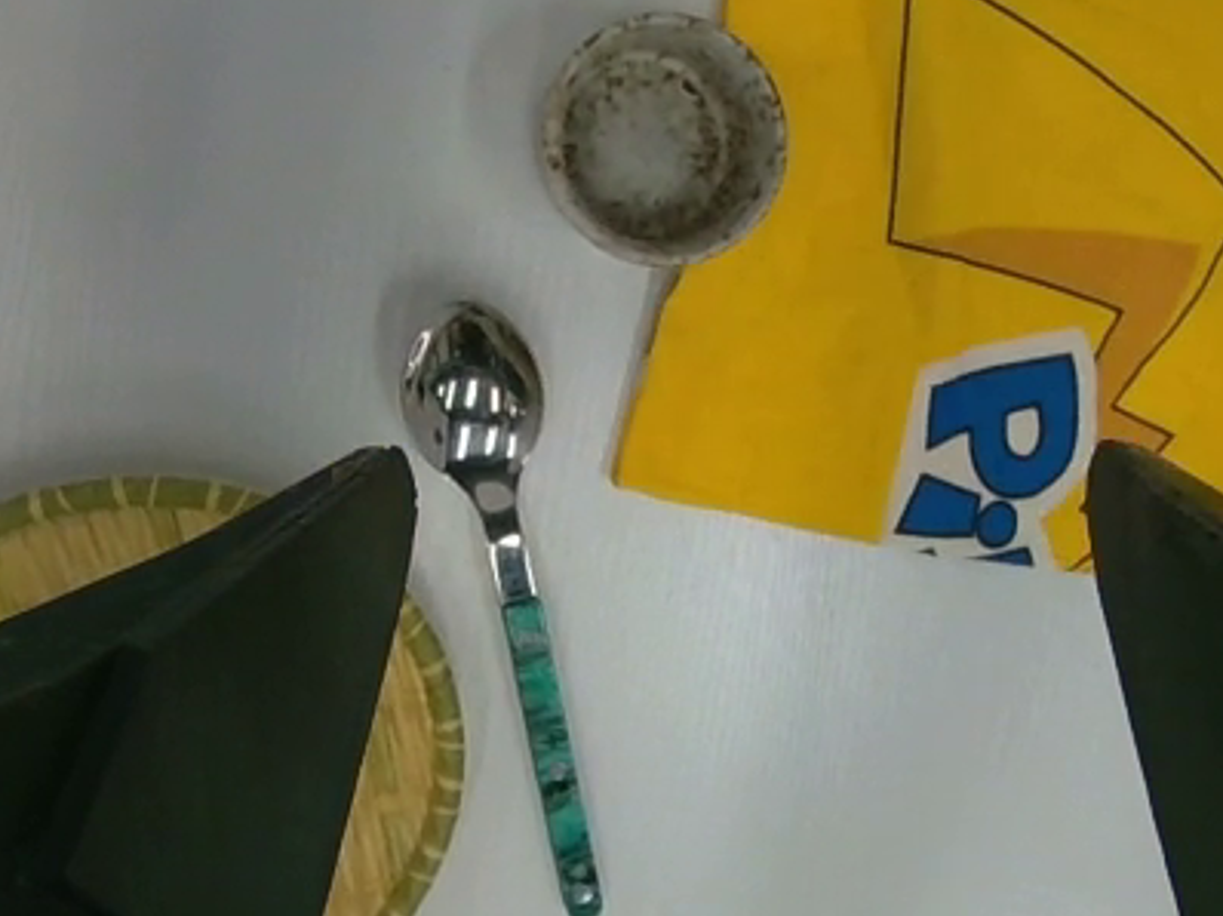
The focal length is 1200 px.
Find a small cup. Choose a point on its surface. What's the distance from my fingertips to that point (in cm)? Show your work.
Where the fingertips would meet: pixel (745, 470), depth ≈ 14.9 cm
Small cup: pixel (665, 136), depth ≈ 37.6 cm
Ahead = object depth − fingertip depth = 37.6 − 14.9 = 22.7 cm
Right of the fingertips ≈ -2.4 cm
Down from the fingertips ≈ -7.5 cm
Distance = √(ahead² + right² + down²) = √(22.7² + (-2.4)² + (-7.5)²) = 24.0 cm
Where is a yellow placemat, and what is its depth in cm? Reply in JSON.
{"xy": [50, 542], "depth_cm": 32.5}
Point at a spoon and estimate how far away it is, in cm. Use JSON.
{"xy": [471, 391], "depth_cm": 35.1}
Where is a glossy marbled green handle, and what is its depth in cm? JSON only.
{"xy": [542, 699], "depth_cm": 38.2}
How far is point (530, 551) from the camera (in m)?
0.39
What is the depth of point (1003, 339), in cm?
42.8
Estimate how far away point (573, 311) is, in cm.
38.0
